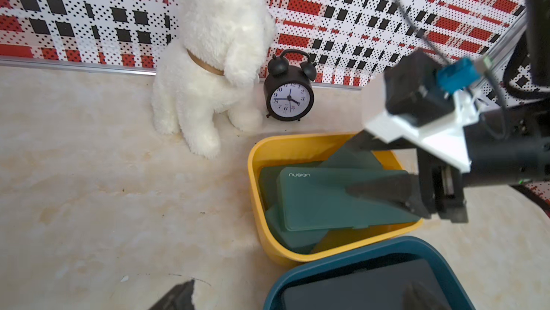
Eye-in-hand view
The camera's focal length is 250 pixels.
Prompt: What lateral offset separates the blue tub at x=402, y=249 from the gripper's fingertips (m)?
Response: right by 0.136 meters

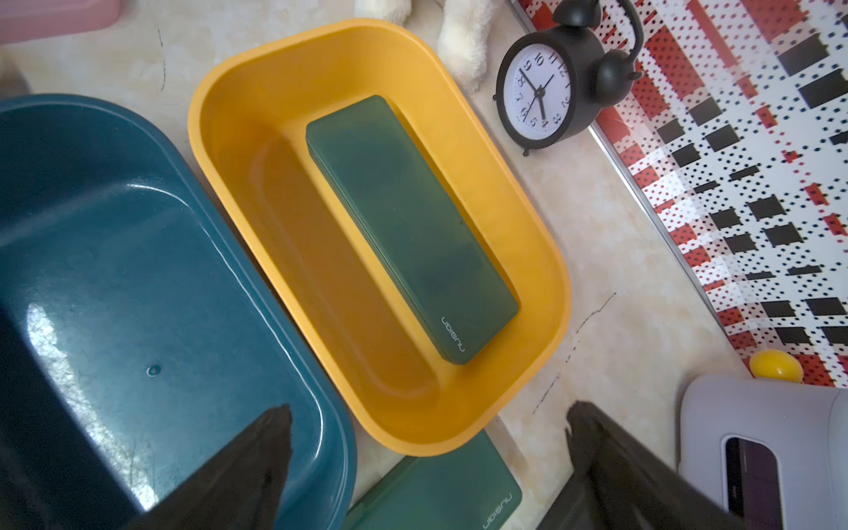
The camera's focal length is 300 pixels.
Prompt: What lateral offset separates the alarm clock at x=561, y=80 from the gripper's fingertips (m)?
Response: right by 0.108 meters

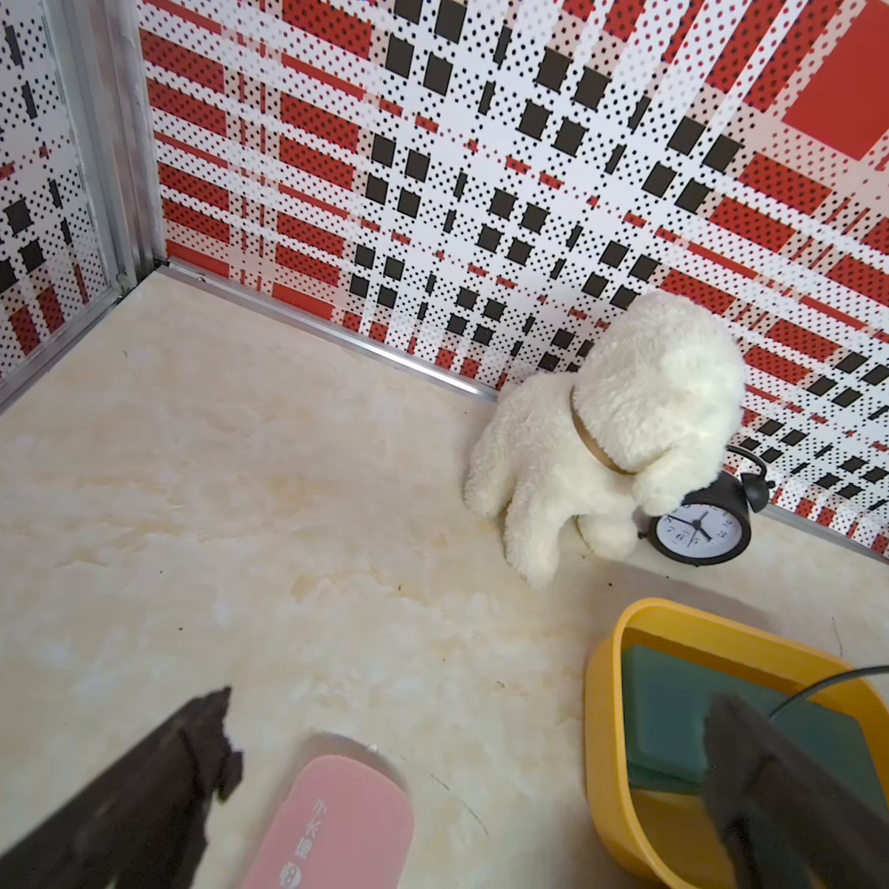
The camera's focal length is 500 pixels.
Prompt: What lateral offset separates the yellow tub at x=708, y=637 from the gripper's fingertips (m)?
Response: right by 0.191 meters

